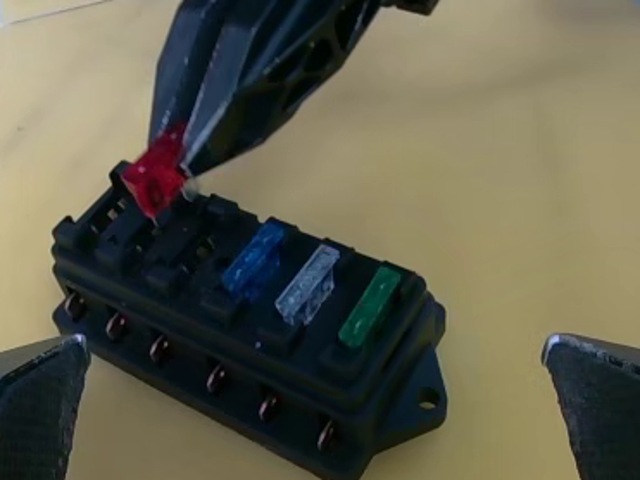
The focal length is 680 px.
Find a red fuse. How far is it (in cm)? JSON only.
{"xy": [156, 178], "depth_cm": 14.9}
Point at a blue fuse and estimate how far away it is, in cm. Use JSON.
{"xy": [256, 258], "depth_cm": 14.6}
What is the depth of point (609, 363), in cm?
8.5
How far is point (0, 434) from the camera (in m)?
0.07
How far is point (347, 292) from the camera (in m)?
0.14
